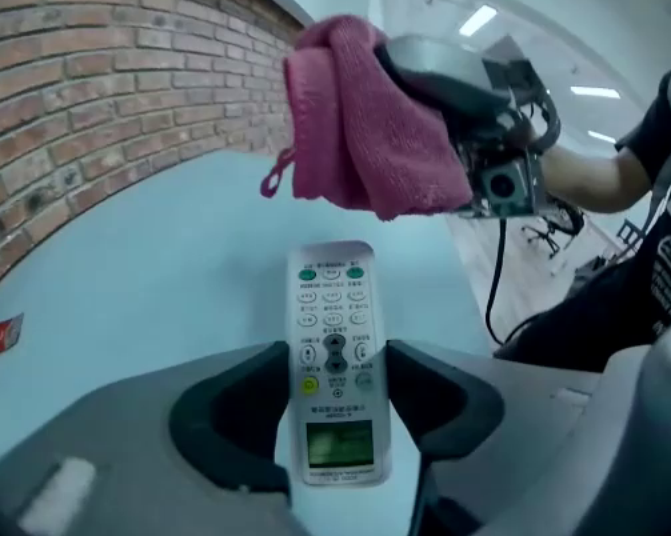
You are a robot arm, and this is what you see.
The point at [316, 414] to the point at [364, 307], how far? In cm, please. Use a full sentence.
Going straight from the point at [316, 414] to the point at [364, 307] covers 5.4 cm.

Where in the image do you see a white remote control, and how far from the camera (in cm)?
[334, 343], 9.2 cm

